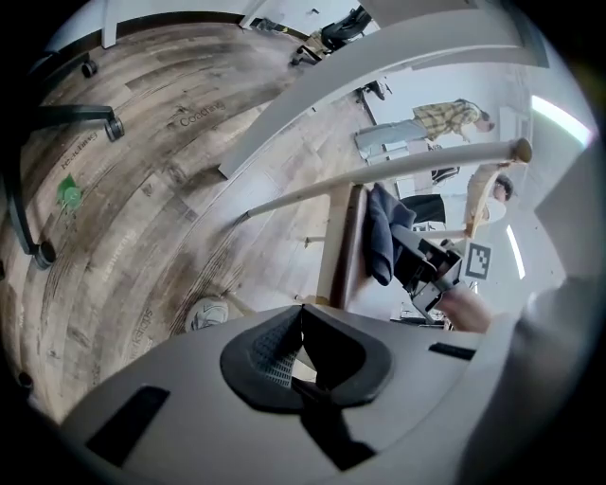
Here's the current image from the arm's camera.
Q1. Between the cloth seen at x=379, y=236 and the spot at pixel x=260, y=228, how far is it (centimetres)? Roughly is fine. Answer in JSON.
A1. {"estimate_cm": 44}

Q2. How far away does the cloth seen at x=379, y=236 sit from the point where this was shot (centimetres)? Roughly is fine. Answer in JSON.
A2. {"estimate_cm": 19}

Q3. If I'm looking through this camera, how far away is the spot at pixel x=260, y=228 (centimetres)? Roughly is fine. Answer in JSON.
A3. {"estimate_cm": 54}

Q4. What's the camera's distance to the spot at pixel x=355, y=289 (centimetres)? Roughly is fine. Answer in JSON.
A4. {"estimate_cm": 18}

